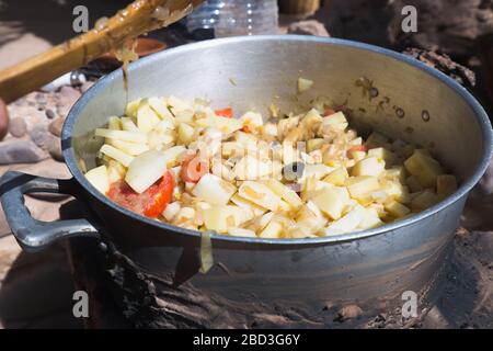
**Question:** Seen from the camera, which is farther off, the yellow vegetable chunk at pixel (214, 190) or the small rock at pixel (308, 27)? Answer in JSON.
**Answer:** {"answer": "small rock"}

**Question:** How far do you reckon the red tomato piece at pixel (145, 199) is from the small rock at pixel (308, 27), in centimeters? Answer in JSON.
**Answer:** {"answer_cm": 52.7}

**Question:** What's the distance from my viewpoint to the red tomato piece at pixel (145, 199), in centimeters? Answer in JSON.
**Answer:** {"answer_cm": 65.8}

**Question:** Compared with the point at (354, 248), is the burnt firewood at pixel (444, 65) farther from the camera? Answer in JSON.
**Answer:** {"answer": true}

